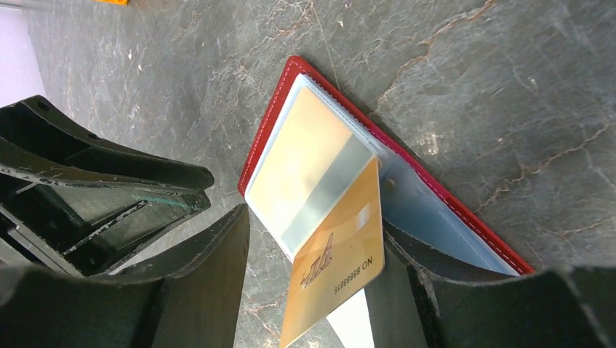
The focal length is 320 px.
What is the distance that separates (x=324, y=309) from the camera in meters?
0.11

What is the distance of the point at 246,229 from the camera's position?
0.14 meters

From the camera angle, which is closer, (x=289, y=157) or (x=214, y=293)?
(x=214, y=293)

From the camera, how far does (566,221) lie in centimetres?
10.1

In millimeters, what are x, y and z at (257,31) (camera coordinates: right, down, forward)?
(-29, -83, 182)

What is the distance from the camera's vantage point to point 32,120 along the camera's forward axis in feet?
0.62

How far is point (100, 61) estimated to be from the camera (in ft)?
1.26

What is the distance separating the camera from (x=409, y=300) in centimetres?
7.4

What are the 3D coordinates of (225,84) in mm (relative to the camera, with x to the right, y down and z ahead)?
(-57, -61, 214)

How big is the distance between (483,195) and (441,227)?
19mm

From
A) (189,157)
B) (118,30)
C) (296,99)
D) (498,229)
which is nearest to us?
(498,229)

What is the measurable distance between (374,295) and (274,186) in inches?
3.72

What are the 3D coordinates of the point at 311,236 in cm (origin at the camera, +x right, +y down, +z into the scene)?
(0.2, 3.3, 16.6)

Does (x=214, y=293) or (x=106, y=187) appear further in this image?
(x=106, y=187)

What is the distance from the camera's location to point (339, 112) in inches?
5.80

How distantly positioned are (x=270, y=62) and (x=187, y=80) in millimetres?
101

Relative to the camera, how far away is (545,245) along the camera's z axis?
0.11 m

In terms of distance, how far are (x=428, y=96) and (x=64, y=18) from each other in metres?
0.56

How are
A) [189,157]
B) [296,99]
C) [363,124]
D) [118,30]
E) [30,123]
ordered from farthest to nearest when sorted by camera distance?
[118,30], [189,157], [30,123], [296,99], [363,124]

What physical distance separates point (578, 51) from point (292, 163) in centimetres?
12.2

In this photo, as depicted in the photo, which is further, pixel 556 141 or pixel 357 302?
pixel 357 302

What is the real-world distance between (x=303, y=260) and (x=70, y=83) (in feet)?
1.80

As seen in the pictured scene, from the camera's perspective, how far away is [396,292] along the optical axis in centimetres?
8.5
